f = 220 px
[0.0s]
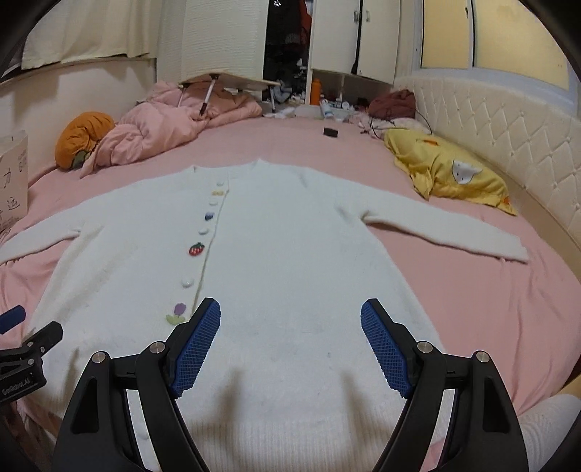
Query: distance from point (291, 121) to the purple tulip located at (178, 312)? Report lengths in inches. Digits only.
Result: 50.4
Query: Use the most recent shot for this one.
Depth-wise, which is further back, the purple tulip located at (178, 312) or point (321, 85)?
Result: point (321, 85)
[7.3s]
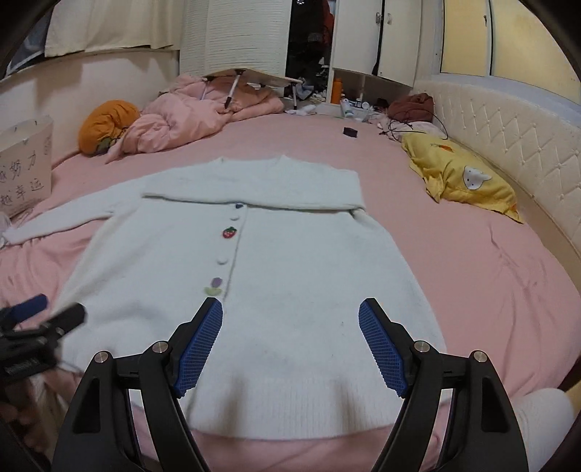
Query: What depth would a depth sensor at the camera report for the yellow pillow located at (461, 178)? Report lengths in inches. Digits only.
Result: 18.5
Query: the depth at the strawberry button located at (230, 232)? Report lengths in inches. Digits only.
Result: 12.5
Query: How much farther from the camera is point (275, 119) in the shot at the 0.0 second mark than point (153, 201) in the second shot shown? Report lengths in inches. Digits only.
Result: 33.2
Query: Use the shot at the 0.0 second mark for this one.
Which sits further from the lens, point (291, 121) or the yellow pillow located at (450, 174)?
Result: point (291, 121)
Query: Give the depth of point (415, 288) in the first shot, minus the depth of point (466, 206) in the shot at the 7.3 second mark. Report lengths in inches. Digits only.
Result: -9.4
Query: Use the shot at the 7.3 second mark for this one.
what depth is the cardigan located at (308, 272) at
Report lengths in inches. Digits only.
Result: 10.6
